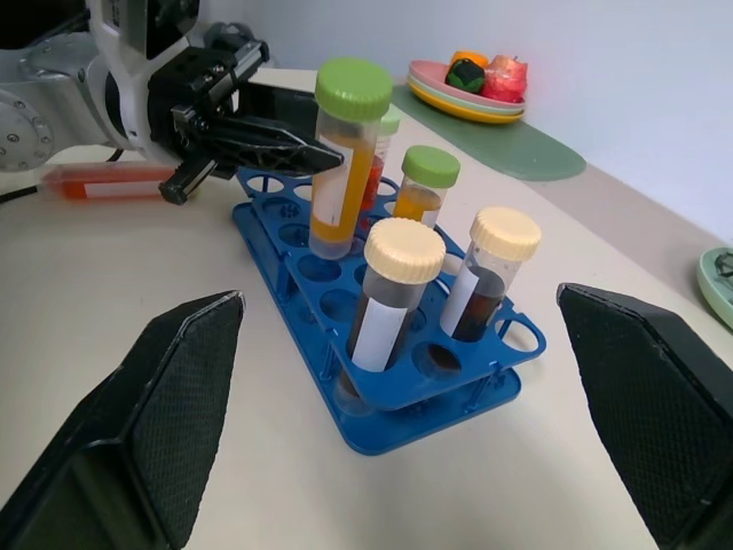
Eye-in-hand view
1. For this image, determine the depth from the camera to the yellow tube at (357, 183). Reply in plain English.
The distance from the camera to the yellow tube at (357, 183) is 246 millimetres.
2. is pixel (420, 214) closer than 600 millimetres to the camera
yes
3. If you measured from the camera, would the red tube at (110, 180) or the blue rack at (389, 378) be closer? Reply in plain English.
Checking the red tube at (110, 180) against the blue rack at (389, 378), the one with less depth is the blue rack.
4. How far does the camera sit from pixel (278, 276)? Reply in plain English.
Along the camera's viewing axis, pixel (278, 276) is 295 millimetres out.
